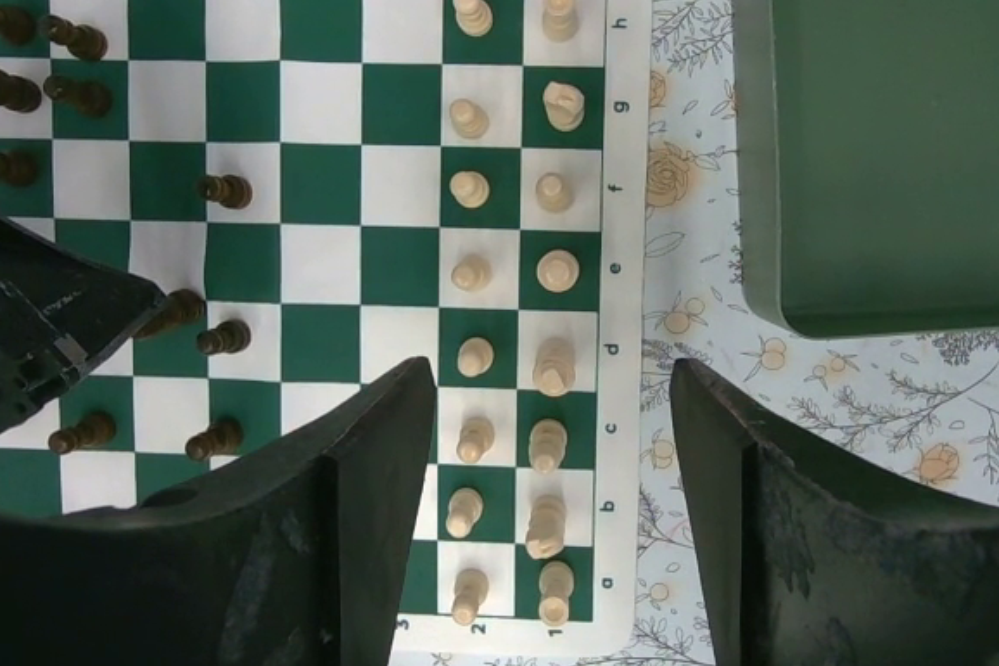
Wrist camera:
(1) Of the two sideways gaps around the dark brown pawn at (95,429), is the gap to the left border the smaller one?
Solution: yes
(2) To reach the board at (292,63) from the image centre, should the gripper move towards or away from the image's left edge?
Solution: towards
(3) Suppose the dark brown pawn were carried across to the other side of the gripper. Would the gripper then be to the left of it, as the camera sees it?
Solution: yes
